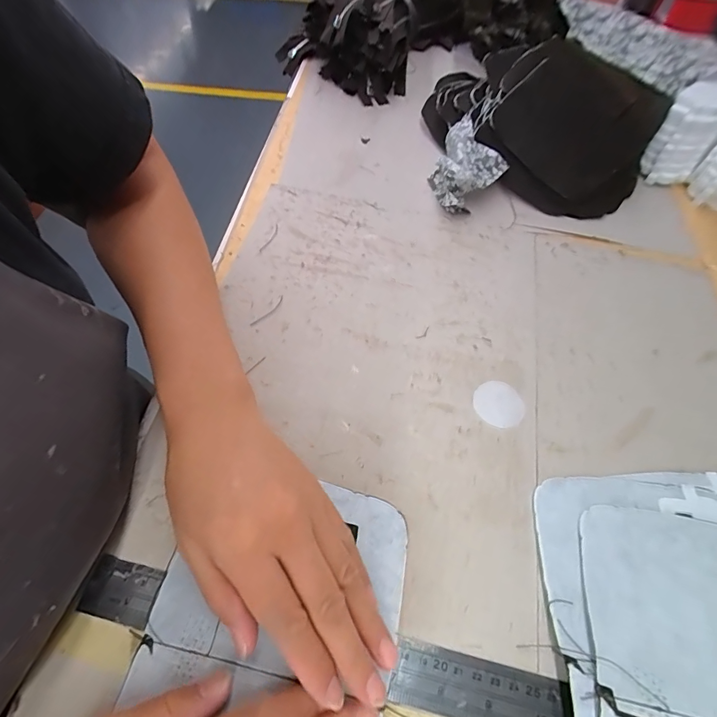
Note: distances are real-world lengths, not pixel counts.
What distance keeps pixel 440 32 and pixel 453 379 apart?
567 mm

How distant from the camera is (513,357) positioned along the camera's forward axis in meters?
0.33

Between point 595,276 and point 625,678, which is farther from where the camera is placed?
point 595,276

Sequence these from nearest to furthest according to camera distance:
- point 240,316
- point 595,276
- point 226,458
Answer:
point 226,458
point 240,316
point 595,276

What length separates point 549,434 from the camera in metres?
0.30

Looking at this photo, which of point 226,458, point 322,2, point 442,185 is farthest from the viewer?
point 322,2

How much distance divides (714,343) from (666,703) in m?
0.28

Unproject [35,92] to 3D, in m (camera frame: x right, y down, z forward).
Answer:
(-0.149, -0.123, 0.188)

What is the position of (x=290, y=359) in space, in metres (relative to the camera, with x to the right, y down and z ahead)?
(-0.053, 0.001, 0.320)

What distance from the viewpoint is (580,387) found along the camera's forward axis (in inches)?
12.83

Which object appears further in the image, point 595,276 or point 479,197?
point 479,197

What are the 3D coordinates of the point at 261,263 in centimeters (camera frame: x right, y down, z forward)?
(-8.8, -8.6, 36.9)

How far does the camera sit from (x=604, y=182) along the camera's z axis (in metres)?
0.42

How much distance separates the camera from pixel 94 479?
209mm

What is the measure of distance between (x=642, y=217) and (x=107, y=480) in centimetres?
52.9

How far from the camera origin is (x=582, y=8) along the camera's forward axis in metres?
0.51

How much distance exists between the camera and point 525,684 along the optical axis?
222 mm

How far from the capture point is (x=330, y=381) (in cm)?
31.5

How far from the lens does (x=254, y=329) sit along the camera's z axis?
1.084 ft

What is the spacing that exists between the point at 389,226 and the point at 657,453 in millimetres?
293

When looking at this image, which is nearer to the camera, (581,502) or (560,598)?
(560,598)

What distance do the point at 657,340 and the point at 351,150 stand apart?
368 mm

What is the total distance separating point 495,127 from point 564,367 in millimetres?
274
